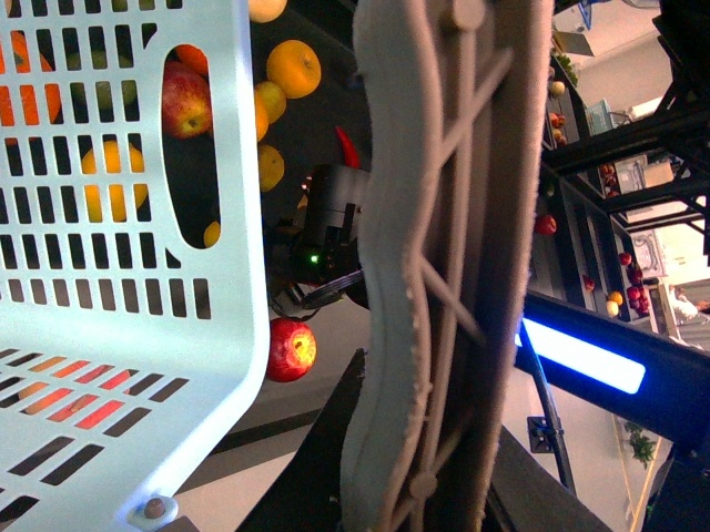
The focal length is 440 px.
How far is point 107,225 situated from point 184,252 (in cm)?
4.9

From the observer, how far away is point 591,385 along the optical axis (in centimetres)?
27.0

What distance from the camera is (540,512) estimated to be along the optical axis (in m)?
0.061

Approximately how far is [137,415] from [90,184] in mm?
124

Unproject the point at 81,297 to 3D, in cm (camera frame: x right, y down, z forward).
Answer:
(-15.9, 1.6, 25.6)

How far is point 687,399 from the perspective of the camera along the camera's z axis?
23.7 cm

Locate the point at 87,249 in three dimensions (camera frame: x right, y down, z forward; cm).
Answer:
(-14.9, -1.2, 24.5)

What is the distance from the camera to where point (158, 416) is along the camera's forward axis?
19.9cm

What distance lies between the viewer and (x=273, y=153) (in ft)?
1.924

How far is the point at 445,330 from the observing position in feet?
0.212

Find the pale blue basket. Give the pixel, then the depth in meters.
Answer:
[121,278], 0.247 meters

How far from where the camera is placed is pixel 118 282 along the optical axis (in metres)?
0.246

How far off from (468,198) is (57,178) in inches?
9.74

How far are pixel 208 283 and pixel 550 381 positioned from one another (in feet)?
0.731

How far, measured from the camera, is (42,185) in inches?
9.40
